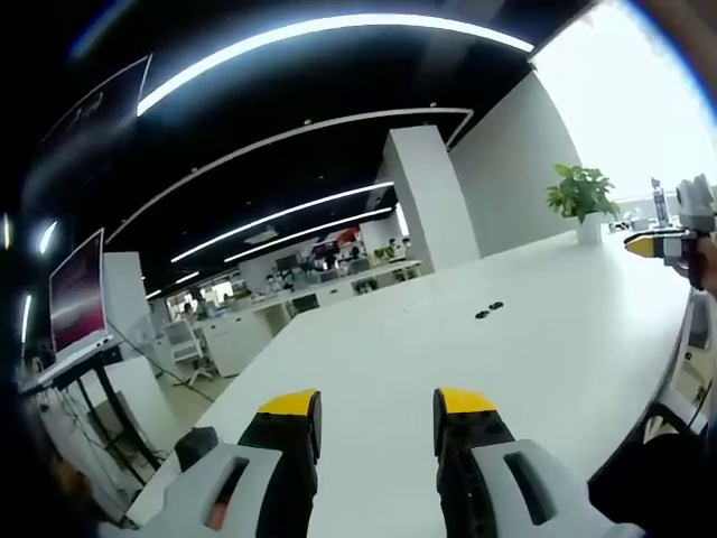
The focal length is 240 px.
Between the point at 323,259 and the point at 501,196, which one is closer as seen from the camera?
the point at 501,196

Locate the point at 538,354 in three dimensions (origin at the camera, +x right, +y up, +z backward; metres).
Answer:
(0.196, -0.085, -0.216)

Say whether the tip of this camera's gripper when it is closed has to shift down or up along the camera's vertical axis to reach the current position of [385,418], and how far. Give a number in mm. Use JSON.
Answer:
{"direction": "down", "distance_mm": 87}

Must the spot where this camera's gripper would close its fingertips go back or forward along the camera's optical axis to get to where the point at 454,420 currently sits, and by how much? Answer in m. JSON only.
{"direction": "back", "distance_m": 0.047}

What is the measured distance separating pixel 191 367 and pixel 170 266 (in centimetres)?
321.5

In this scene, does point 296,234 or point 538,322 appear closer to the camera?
point 538,322

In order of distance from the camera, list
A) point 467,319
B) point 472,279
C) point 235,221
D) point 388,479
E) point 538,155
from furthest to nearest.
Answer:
point 235,221 > point 538,155 > point 472,279 > point 467,319 > point 388,479

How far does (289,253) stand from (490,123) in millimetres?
4325

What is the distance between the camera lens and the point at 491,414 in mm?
76

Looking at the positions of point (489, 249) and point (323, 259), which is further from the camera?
point (323, 259)

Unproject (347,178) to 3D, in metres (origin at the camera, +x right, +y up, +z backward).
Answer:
(-0.417, 1.967, -4.233)

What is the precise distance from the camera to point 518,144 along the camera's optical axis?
2.16m

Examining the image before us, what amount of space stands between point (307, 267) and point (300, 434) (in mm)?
4605

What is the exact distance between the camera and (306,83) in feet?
5.54

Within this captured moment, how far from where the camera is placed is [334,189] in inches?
177.61

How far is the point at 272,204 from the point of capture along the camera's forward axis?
429.7cm

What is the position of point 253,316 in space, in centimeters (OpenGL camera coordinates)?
(-132.7, -39.8, -247.6)

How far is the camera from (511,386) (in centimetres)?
19.0

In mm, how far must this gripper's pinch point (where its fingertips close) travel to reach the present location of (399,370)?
200

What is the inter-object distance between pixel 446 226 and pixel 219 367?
3.37 m

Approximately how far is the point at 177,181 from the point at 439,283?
353.3 centimetres

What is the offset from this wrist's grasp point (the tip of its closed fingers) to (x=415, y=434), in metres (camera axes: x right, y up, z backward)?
(0.043, -0.084, -0.052)

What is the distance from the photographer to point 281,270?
15.477ft

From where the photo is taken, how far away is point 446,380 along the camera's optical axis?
0.25 meters

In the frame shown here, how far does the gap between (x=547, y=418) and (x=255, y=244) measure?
5.16 metres

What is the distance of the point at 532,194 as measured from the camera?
2.28 meters

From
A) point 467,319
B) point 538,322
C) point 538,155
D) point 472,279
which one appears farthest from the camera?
point 538,155
